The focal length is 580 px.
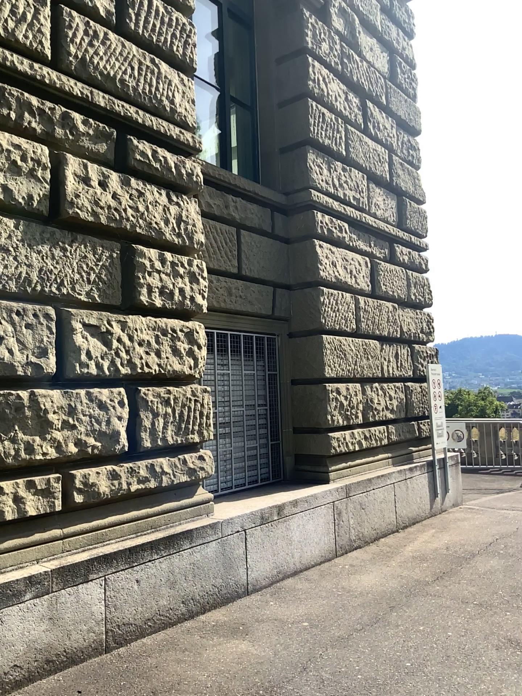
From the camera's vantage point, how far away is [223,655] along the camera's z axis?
3375mm

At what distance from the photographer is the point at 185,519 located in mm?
4238

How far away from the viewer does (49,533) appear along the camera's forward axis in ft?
11.2

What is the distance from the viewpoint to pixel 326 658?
11.0 feet

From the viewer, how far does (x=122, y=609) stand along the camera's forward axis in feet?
11.7

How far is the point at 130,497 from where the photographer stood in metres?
3.88

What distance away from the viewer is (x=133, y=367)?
13.1ft

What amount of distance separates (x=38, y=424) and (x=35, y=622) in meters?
1.07

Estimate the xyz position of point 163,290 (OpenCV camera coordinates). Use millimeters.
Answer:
(-714, -366, 4273)

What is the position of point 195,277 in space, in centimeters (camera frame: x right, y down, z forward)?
(-50, -50, 455)

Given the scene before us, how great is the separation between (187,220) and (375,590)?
326 cm

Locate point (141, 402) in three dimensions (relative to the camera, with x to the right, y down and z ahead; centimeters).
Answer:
(-82, 43, 402)

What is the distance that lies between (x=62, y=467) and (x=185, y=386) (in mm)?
1143

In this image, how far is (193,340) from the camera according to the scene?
14.6ft

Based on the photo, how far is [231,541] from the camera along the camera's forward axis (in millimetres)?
4391

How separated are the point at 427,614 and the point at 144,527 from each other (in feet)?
6.70

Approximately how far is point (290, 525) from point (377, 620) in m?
1.20
